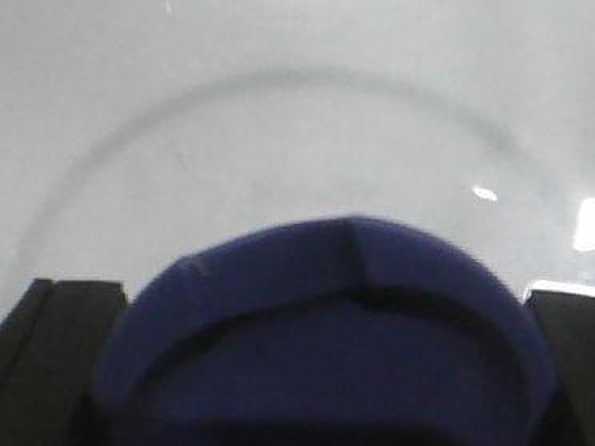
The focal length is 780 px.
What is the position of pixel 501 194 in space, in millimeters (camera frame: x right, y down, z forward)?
(57, -8, 219)

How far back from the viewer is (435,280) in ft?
0.27

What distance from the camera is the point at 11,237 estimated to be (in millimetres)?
221

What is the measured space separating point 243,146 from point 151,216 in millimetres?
33

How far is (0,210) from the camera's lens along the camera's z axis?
0.22 meters

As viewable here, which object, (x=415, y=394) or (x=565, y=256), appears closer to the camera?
(x=415, y=394)

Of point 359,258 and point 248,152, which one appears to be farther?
point 248,152

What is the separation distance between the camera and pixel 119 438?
0.09 meters

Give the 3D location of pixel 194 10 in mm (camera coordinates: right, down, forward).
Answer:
(-28, -57, 207)

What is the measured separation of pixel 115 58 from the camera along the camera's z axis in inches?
8.26

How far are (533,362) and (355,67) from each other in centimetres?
13.8

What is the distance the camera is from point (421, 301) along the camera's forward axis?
8.2 cm

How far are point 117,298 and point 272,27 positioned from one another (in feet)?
0.41

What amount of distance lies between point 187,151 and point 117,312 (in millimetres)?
121

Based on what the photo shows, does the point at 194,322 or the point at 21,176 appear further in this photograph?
the point at 21,176

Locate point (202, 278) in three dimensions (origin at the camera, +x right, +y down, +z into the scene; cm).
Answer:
(-1.0, 0.6, 8.3)

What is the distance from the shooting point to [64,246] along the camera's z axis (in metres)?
0.22

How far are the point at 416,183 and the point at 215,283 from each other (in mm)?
144

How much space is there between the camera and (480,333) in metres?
0.08

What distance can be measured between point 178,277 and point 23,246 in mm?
152

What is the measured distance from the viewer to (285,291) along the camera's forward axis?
0.269 ft
